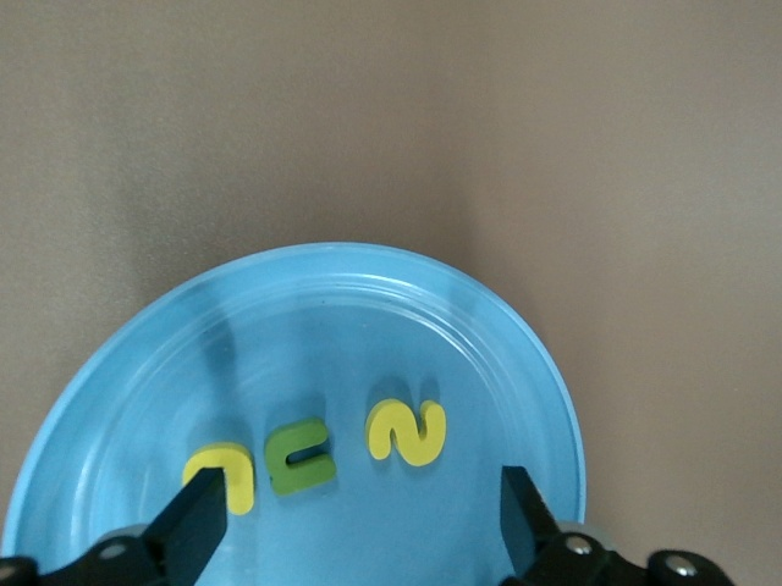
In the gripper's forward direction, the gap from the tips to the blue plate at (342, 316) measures 1.8 centimeters.
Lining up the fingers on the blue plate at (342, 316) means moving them 0.9 centimeters left and 5.4 centimeters up.
